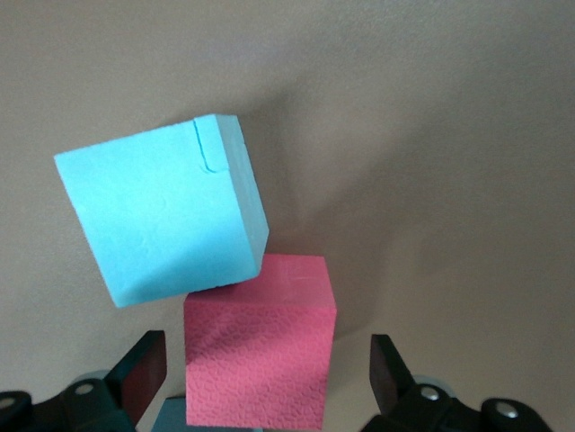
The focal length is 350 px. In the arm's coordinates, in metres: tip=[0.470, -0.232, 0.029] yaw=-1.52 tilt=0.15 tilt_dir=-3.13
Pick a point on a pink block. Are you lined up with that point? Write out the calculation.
Pink block: at (259, 343)
Where the gripper would land: (268, 351)
Offset right in the image ~ -0.002 m
Offset up in the image ~ 0.019 m
Image right, in the arm's axes = (cos(yaw), sin(yaw)) = (cos(-1.52), sin(-1.52)) = (0.051, -0.999)
Image up, in the arm's axes = (-sin(yaw), cos(yaw)) = (0.999, 0.051)
Move = offset right * image right + offset up * image up = -0.002 * (0.051, -0.999) + 0.019 * (0.999, 0.051) = (0.019, 0.003) m
New position = tip + move = (0.470, -0.232) + (0.019, 0.003) = (0.489, -0.229) m
Length of the move = sqrt(0.019**2 + 0.003**2) = 0.019 m
Lined up (within 0.02 m)? 0.019 < 0.02, so yes
